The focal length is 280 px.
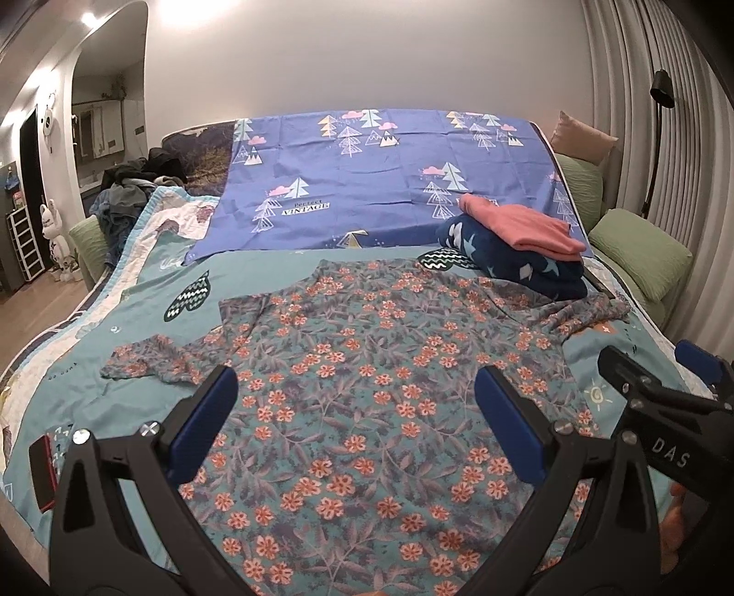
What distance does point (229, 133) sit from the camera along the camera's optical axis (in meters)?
1.085

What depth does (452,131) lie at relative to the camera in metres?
1.055

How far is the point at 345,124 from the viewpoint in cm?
110.7

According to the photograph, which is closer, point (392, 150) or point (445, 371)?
point (445, 371)

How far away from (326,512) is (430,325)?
0.871 feet

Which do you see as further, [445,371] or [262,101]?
[262,101]

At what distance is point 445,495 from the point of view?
172mm

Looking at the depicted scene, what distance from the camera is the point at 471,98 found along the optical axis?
1.074 metres

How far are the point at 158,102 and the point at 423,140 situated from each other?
5.194 feet

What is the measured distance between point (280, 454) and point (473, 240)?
0.478 meters

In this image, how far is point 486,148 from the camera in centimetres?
101.6

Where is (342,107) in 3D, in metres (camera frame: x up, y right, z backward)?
(0.876, -0.059, -1.155)

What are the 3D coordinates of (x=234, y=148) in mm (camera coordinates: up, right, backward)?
(647, -553, -1097)

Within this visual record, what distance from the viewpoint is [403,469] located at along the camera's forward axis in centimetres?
19.8

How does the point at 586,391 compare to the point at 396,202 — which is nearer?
the point at 586,391

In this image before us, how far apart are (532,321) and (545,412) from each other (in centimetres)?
15.1

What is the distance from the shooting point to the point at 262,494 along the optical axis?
17.9cm

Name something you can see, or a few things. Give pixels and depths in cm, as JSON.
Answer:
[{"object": "purple tree-print sheet", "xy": [367, 174], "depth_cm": 98.9}, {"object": "pink garment", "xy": [523, 225], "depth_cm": 41.8}]
